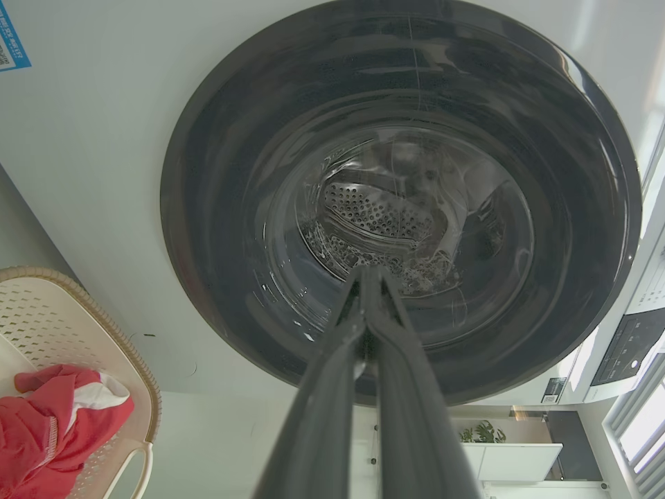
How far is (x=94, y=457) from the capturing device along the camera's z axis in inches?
17.05

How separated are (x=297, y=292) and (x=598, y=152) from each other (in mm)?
353

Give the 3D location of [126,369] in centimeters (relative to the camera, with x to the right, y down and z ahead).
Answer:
(-26.6, 15.6, 44.6)

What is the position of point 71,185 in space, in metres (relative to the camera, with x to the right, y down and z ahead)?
(-0.296, -0.073, 0.404)

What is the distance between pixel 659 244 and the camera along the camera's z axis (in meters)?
0.340

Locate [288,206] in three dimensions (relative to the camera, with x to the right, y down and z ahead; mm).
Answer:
(-46, -46, 376)

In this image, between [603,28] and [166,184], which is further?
[166,184]

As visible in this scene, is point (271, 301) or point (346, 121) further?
point (271, 301)

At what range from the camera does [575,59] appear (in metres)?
0.254

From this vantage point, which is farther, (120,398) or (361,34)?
(120,398)

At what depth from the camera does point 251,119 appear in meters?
0.306

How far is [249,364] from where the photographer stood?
50.9cm

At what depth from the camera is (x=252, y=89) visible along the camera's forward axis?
0.955 feet

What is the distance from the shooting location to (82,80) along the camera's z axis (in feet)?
1.118

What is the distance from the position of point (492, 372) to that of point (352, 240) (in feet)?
0.825

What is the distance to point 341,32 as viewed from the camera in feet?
0.861

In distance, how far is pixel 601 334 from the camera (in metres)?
0.412

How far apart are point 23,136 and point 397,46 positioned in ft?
1.336

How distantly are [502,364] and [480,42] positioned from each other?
358mm

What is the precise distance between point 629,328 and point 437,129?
1.303 ft

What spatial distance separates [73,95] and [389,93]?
311 mm
